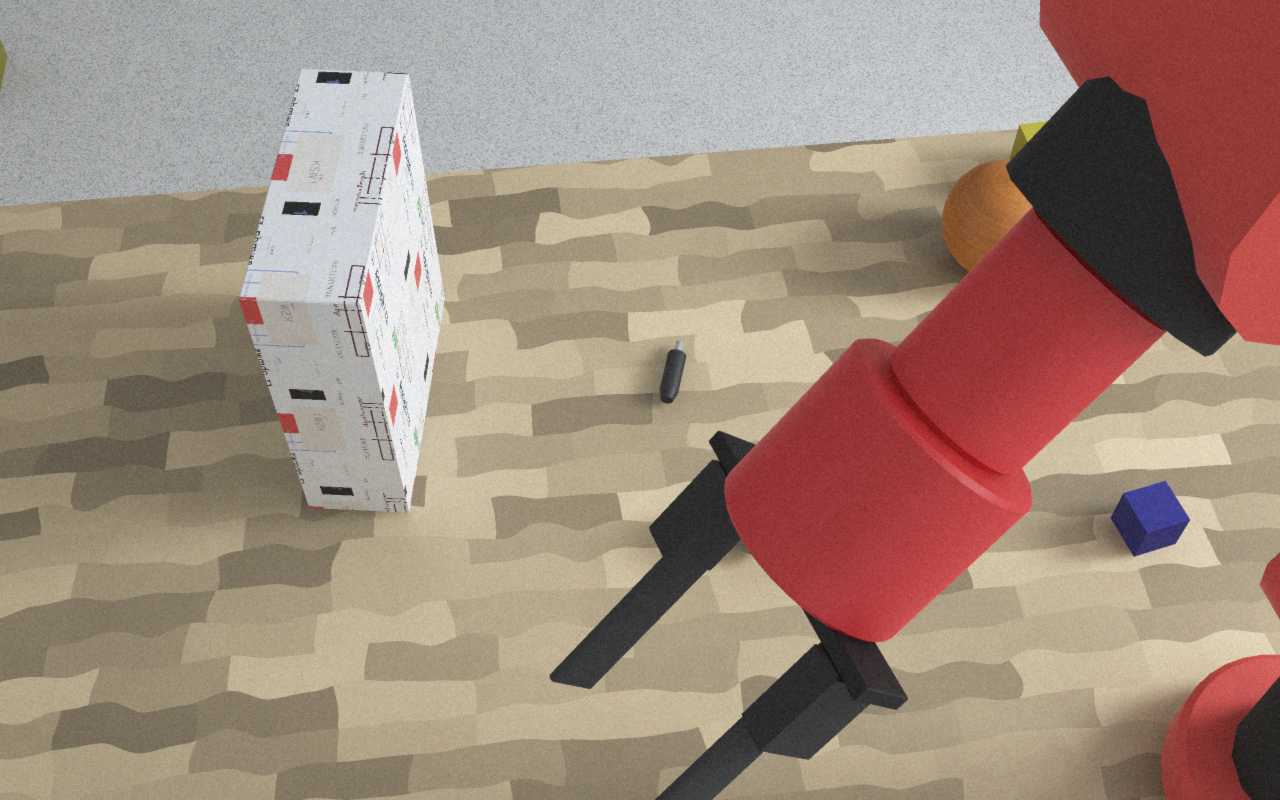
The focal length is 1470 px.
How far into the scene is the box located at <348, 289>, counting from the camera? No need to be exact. ~73 centimetres
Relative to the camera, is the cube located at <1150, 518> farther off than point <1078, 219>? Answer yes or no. yes
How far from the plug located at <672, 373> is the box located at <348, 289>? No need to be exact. ~27 centimetres
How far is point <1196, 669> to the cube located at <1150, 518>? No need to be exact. ~9 centimetres
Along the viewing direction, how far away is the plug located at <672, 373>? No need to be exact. ~94 centimetres
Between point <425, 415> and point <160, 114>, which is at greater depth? point <160, 114>
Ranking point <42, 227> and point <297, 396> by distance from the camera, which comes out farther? point <42, 227>
